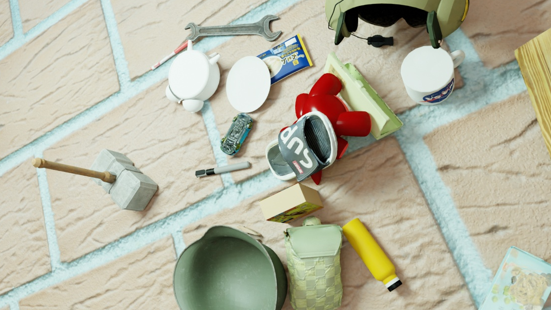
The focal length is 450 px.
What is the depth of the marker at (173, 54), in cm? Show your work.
Edges: (151, 70), (190, 41)
True size across the line of sight ≈ 13.0 cm
Apparent size = √((190 - 151)² + (70 - 41)²) = 49 px
Depth = focal length · true size / apparent size = 450 · 13.0 / 49 = 119.4 cm
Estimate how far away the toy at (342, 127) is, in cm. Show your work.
Edges: (310, 175), (371, 124)
True size across the line of sight ≈ 16.4 cm
Apparent size = √((371 - 310)² + (175 - 124)²) = 80 px
Depth = focal length · true size / apparent size = 450 · 16.4 / 80 = 92.2 cm
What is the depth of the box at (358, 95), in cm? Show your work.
Edges: (327, 55), (393, 132)
True size across the line of sight ≈ 20.5 cm
Apparent size = √((393 - 327)² + (132 - 55)²) = 101 px
Depth = focal length · true size / apparent size = 450 · 20.5 / 101 = 91.3 cm
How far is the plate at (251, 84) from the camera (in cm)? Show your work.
Edges: (248, 56), (248, 113)
True size across the line of sight ≈ 13.6 cm
Apparent size = 113 - 56 = 57 px
Depth = focal length · true size / apparent size = 450 · 13.6 / 57 = 107.4 cm
